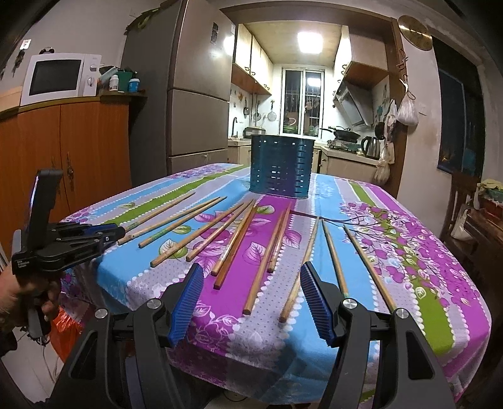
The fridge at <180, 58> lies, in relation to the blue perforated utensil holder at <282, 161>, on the left side of it in the image.
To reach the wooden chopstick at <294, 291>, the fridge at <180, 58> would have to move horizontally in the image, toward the right.
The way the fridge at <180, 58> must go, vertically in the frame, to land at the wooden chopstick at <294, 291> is down.
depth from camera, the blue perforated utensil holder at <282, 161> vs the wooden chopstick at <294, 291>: farther
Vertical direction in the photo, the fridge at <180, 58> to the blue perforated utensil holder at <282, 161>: down.
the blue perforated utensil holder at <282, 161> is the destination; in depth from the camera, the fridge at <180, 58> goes closer
